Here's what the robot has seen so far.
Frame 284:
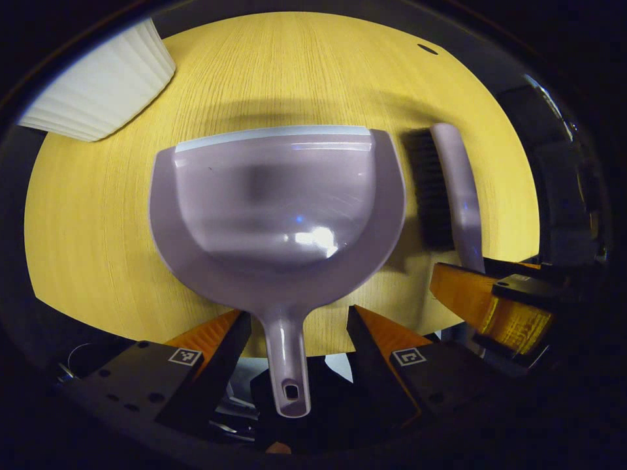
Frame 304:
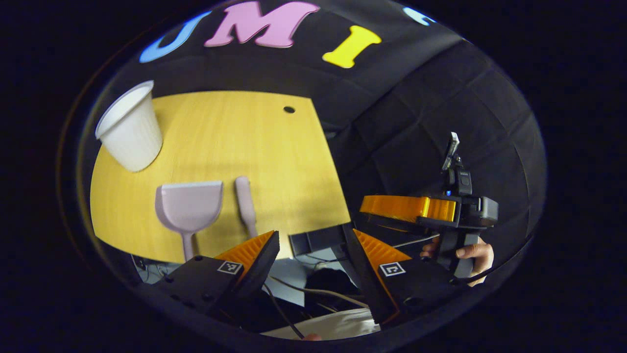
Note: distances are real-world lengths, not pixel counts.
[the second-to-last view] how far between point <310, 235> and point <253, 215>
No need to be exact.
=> distance from point <310, 235> to point <253, 215> is roughly 38 millimeters
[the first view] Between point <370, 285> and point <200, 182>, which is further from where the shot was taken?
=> Of point <200, 182> and point <370, 285>, the camera is farther from point <370, 285>.
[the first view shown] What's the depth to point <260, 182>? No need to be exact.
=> Point <260, 182> appears at a camera distance of 123 millimeters.
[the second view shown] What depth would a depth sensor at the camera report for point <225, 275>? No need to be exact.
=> The distance from the camera to point <225, 275> is 59 millimeters.
